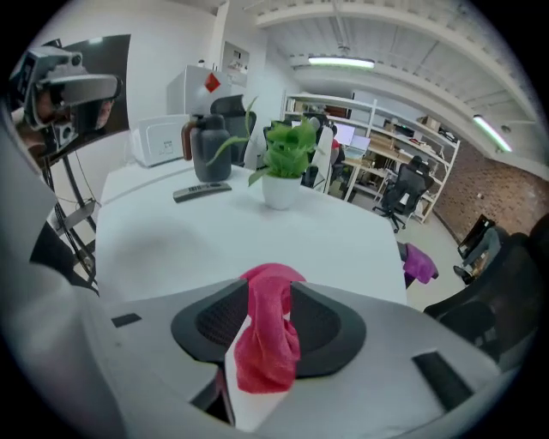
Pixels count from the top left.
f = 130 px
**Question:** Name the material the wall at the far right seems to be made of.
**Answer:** Brick

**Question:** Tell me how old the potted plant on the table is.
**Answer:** Can't tell from the photo

**Question:** What's the camera's distance to the point at (383, 201)?
**Answer:** approx. 164.9 centimetres

**Question:** Distance of the point at (196, 116) from camera < 12 centimetres?
**Answer:** nope

**Question:** I wonder if the point at (278, 219) is further away from the camera than the remote at (202, 193).
**Answer:** nope

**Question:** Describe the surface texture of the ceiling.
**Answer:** Ridged, with parallel lines

